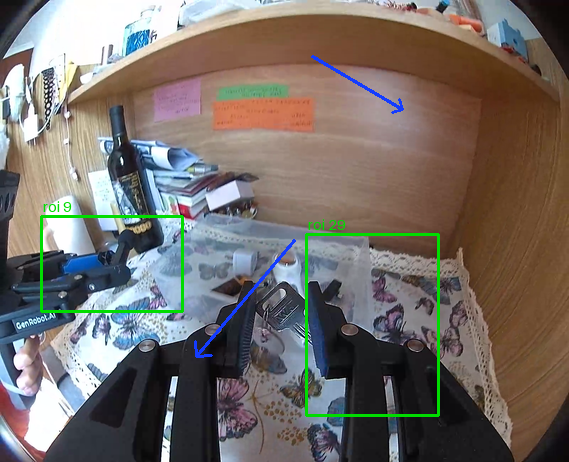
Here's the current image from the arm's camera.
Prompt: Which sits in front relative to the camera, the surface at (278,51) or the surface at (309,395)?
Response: surface at (309,395)

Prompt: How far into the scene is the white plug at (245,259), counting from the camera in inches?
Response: 12.6

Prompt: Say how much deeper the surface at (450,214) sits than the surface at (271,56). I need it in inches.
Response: 3.5

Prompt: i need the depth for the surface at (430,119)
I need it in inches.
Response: 10.7

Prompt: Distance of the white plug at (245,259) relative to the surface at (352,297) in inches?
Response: 6.6

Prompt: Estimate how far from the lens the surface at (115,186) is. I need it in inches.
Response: 11.9

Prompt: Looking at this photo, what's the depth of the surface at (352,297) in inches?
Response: 11.8

